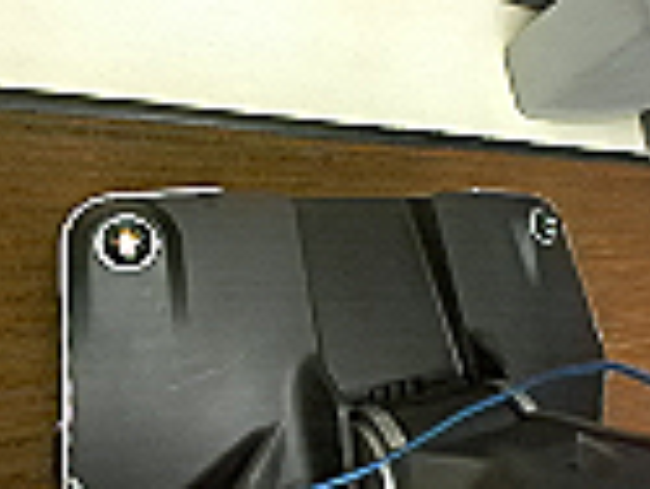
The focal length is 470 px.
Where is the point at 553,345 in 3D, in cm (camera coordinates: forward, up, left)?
(61.0, -13.5, -30.4)

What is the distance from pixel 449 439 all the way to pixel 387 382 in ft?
0.451

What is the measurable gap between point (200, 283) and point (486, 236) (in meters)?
0.374

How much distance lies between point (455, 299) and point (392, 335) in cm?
9.2

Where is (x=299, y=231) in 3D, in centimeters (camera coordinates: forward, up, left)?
(57.4, 1.6, 3.1)

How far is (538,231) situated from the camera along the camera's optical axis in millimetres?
654

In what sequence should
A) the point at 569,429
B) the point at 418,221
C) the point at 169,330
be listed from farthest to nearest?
the point at 418,221
the point at 169,330
the point at 569,429

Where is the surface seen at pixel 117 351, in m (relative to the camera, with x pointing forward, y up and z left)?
(0.438, -0.096, 0.187)

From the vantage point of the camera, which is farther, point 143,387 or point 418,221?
point 418,221

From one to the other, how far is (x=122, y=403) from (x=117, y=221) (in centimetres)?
16.5

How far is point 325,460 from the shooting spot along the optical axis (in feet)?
1.459

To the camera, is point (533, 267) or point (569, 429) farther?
point (533, 267)

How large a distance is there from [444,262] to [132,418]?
38.5 centimetres

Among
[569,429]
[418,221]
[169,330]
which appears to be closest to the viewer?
[569,429]

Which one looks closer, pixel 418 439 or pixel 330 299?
pixel 418 439

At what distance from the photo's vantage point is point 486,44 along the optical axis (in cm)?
101.9

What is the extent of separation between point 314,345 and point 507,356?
9.88 inches

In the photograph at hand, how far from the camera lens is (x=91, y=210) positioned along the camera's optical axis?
0.453 metres

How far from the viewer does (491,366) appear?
559 millimetres

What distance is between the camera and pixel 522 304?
2.003 feet

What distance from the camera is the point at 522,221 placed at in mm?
656

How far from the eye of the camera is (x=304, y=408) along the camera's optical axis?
46.2 cm

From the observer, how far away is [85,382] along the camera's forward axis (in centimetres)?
42.3
